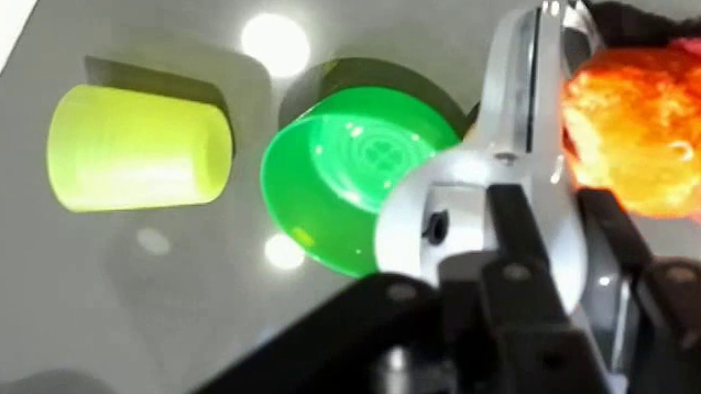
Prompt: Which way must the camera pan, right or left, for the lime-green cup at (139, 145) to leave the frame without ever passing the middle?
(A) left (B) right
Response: B

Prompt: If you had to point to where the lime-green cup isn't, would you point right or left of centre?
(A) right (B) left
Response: A

